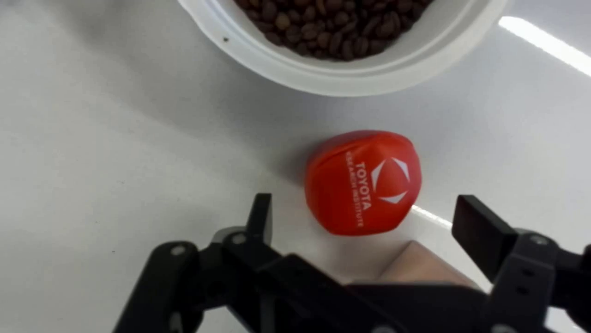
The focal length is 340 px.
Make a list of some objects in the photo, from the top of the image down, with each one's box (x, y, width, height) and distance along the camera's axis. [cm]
- white bowl: [179, 0, 329, 97], 14.4 cm
- coffee bean: [287, 9, 15, 16], 16.9 cm
- coffee bean: [334, 11, 15, 15], 16.7 cm
- coffee bean: [275, 12, 16, 19], 16.8 cm
- coffee bean: [362, 16, 19, 21], 16.8 cm
- coffee bean: [285, 25, 17, 18], 16.9 cm
- coffee bean: [317, 32, 15, 17], 16.9 cm
- coffee bean: [329, 32, 14, 23], 16.8 cm
- coffee bean: [265, 32, 17, 14], 17.0 cm
- coffee bean: [353, 37, 16, 20], 16.8 cm
- coffee bean: [341, 40, 14, 21], 16.8 cm
- coffee bean: [369, 40, 17, 15], 16.8 cm
- coffee bean: [296, 42, 13, 14], 17.1 cm
- red ball: [305, 130, 117, 105], 14.9 cm

